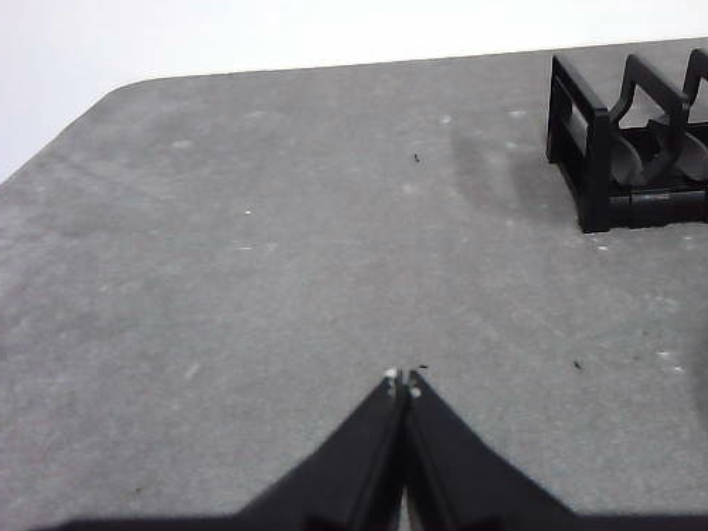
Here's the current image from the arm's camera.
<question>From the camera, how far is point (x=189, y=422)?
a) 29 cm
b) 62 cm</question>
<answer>a) 29 cm</answer>
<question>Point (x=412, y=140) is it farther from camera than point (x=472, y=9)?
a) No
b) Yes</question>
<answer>a) No</answer>
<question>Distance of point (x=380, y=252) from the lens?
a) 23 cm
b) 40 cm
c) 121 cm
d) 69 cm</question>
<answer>b) 40 cm</answer>
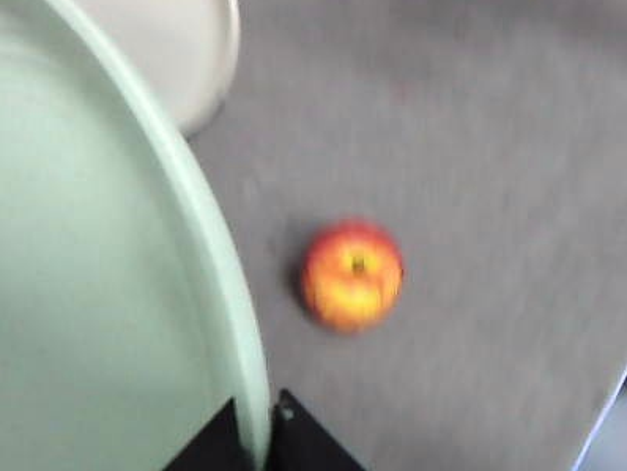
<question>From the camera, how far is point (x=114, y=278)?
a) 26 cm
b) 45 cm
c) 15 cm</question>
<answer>c) 15 cm</answer>
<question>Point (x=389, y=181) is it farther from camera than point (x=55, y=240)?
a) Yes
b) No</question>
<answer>a) Yes</answer>
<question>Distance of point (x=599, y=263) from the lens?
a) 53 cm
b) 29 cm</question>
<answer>a) 53 cm</answer>
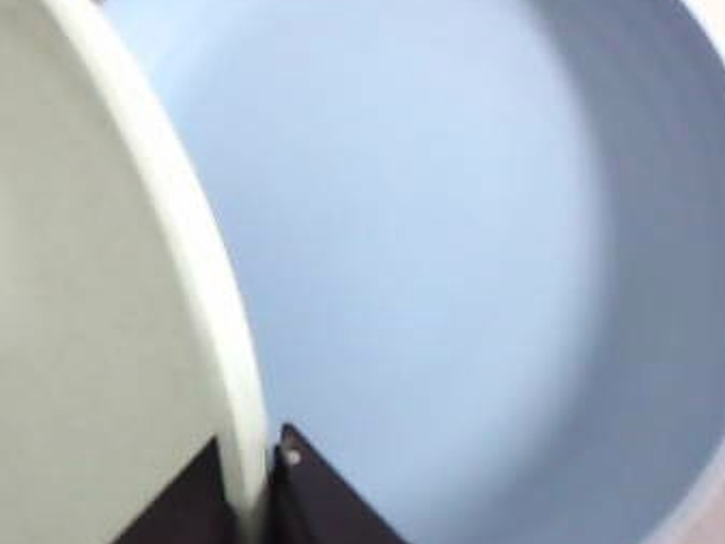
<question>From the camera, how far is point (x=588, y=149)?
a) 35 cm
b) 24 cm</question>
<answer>b) 24 cm</answer>
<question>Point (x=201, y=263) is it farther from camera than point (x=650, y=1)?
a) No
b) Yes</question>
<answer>a) No</answer>
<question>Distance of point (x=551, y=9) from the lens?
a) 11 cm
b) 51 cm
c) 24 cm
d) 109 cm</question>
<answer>c) 24 cm</answer>
